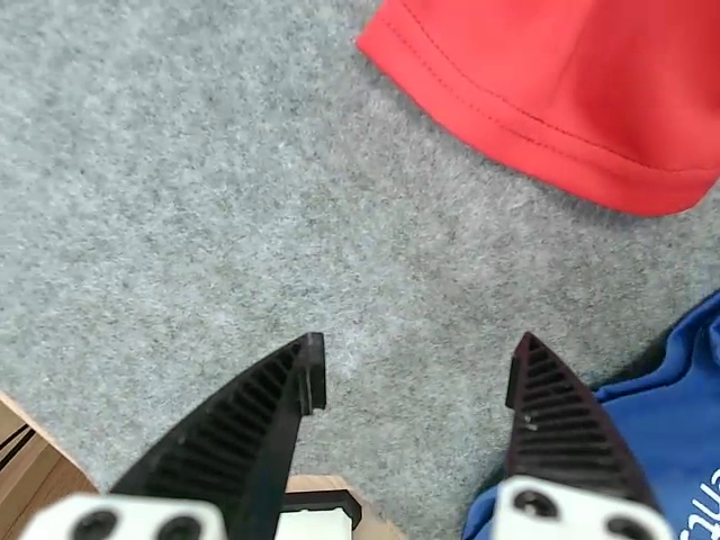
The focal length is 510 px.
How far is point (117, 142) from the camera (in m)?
0.188
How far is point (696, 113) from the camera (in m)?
0.169
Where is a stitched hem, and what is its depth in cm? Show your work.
Location: (511, 135)
Opposite edges: (361, 35), (688, 206)
Span in the image = sqrt((688 - 361)**2 + (206 - 35)**2) = 369 px
Real span ~ 13.2 cm
Depth = focal length * real span / span in the image = 510 * 13.2 / 369 = 18.2 cm
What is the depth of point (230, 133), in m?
0.185
